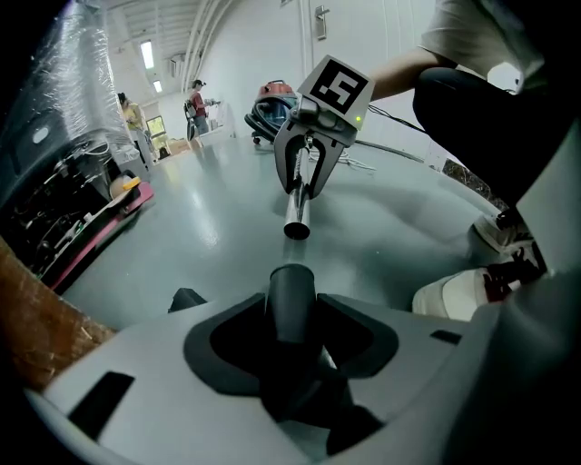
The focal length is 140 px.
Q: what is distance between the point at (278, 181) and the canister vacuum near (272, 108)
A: The distance is about 30.0 in.
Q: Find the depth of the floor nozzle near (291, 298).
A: 3.6 in from the camera.
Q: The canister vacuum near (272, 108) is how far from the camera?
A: Roughly 29.0 in from the viewpoint.
